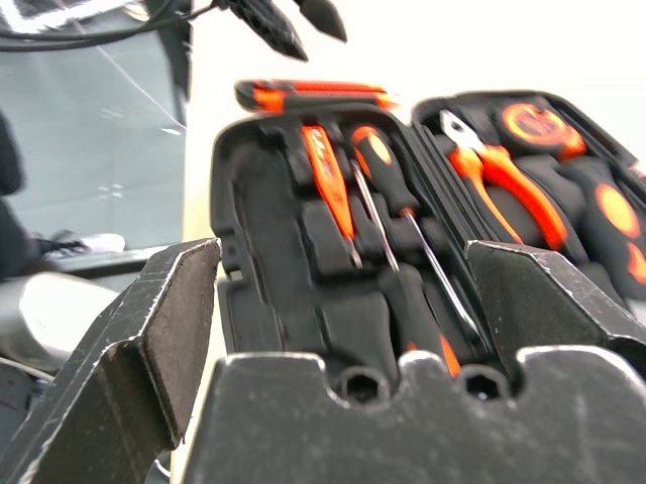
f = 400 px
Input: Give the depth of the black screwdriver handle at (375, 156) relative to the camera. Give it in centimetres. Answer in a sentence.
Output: The black screwdriver handle at (375, 156) sits 27.8 centimetres from the camera.
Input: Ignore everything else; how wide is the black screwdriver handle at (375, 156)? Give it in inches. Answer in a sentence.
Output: The black screwdriver handle at (375, 156) is approximately 0.9 inches in width.
